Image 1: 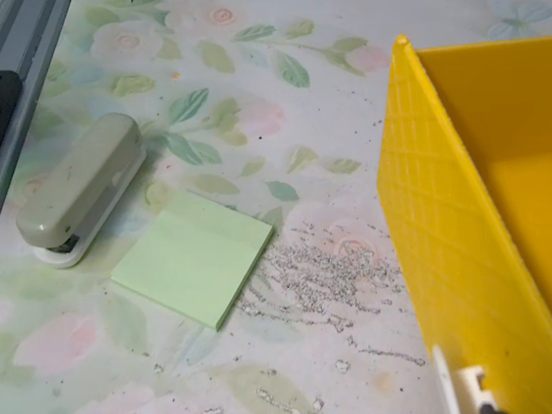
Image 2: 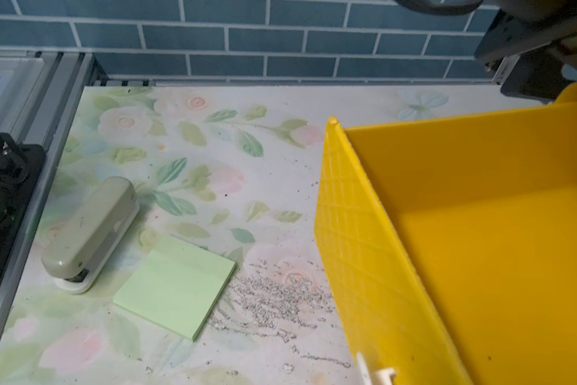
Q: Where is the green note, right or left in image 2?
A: left
